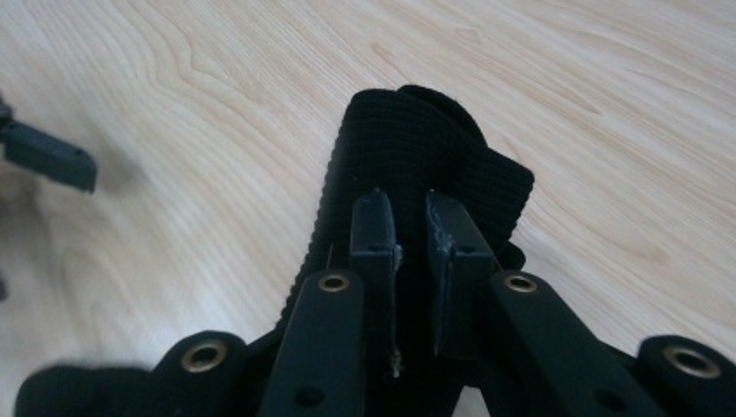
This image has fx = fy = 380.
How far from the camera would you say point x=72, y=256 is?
19.6cm.
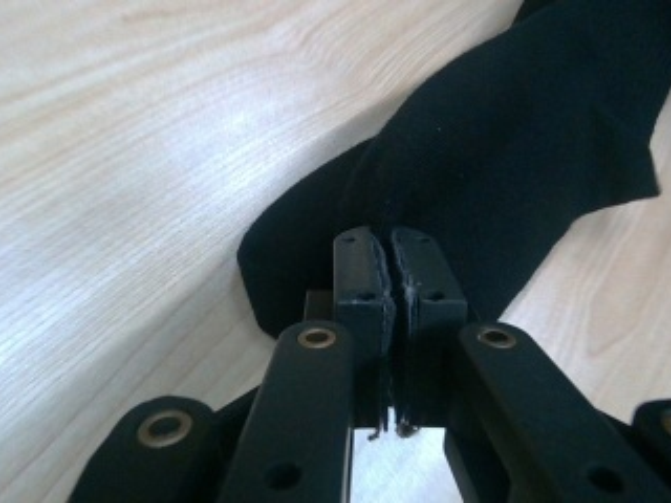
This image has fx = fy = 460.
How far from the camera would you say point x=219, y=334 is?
14.5cm.
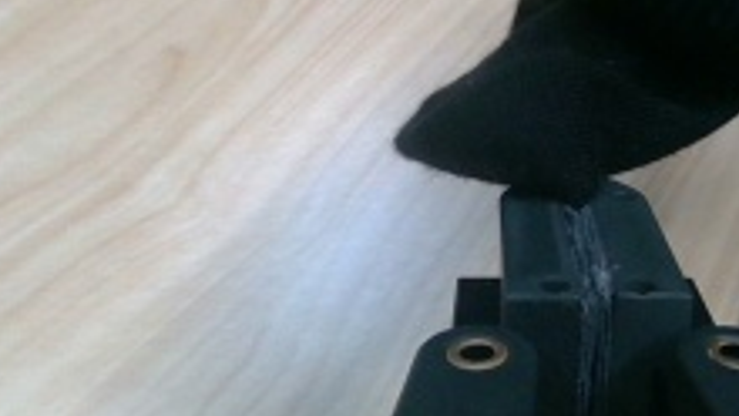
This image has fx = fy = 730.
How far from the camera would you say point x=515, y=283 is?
8.2cm.
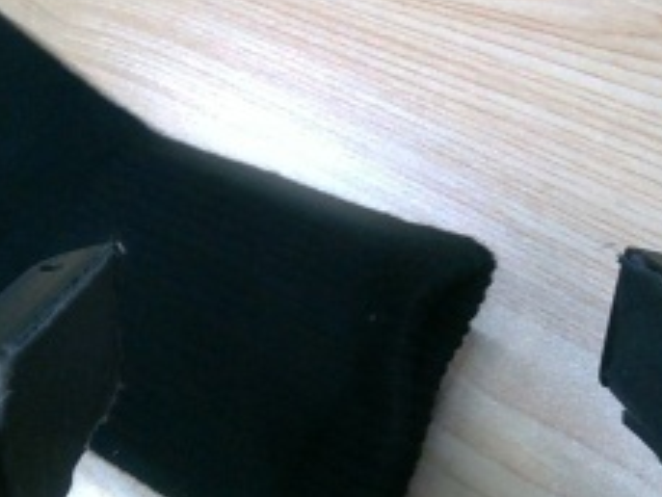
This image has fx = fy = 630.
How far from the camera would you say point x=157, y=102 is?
18.1cm.
